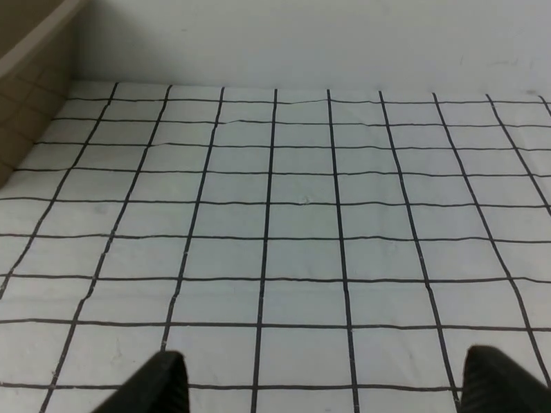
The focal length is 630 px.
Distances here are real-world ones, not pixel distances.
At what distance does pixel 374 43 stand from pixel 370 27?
14 millimetres

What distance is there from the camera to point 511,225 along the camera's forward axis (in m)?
0.403

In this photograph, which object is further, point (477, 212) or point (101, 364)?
point (477, 212)

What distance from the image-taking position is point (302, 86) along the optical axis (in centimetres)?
58.1

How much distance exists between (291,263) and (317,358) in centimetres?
7.6

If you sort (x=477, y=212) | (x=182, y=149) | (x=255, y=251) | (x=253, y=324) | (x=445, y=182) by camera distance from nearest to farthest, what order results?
(x=253, y=324) → (x=255, y=251) → (x=477, y=212) → (x=445, y=182) → (x=182, y=149)

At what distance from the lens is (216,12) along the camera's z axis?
1.805ft

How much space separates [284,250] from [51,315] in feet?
0.444

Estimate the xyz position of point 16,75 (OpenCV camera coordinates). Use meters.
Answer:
(-0.168, -0.085, 0.423)

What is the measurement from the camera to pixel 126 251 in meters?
0.384

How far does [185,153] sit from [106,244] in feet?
0.390

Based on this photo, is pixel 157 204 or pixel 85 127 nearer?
pixel 157 204

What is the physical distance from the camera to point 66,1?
49.6cm

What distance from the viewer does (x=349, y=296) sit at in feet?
1.144

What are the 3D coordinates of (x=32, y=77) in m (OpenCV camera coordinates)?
(-0.168, -0.090, 0.451)

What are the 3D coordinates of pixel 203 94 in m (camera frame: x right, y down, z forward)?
(-0.064, -0.100, 0.570)

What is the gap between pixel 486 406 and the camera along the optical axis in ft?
0.332

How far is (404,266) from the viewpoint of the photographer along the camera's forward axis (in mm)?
370

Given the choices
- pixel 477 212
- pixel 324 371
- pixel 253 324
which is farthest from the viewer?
pixel 477 212

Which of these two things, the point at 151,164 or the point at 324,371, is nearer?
the point at 324,371

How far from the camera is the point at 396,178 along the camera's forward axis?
45.3 cm

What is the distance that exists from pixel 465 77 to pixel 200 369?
38.6 centimetres

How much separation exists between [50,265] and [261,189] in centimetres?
14.6
